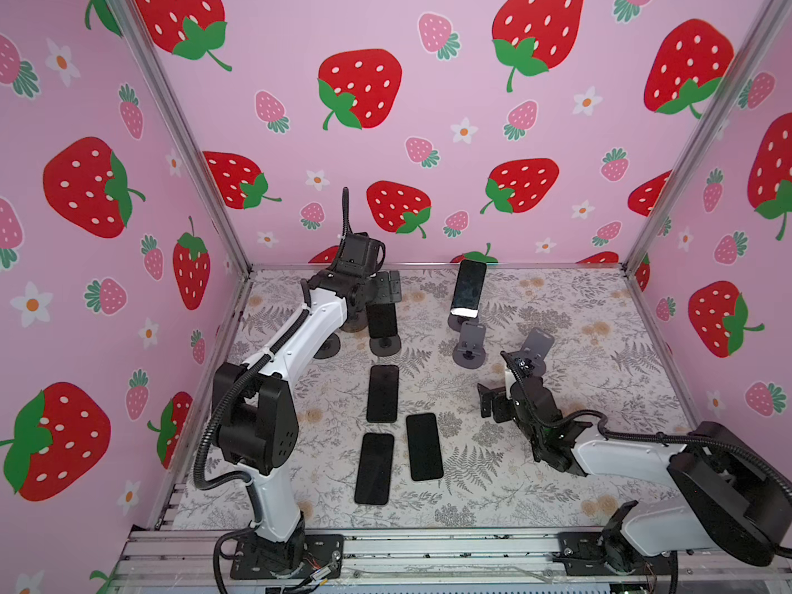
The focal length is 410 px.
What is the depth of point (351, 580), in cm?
72.8
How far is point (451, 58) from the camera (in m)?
0.83
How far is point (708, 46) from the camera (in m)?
0.82
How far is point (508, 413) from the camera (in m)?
0.80
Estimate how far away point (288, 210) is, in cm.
111.8
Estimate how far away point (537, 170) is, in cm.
103.8
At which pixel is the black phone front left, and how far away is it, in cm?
(383, 384), 96.6 cm
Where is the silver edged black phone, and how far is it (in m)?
(422, 441), 0.882 m
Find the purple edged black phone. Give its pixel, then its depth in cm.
(376, 467), 86.3 cm
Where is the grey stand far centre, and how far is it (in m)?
(457, 321), 1.106 m
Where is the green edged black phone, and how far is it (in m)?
(467, 298), 1.037 m
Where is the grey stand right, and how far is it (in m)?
(539, 343), 0.951 m
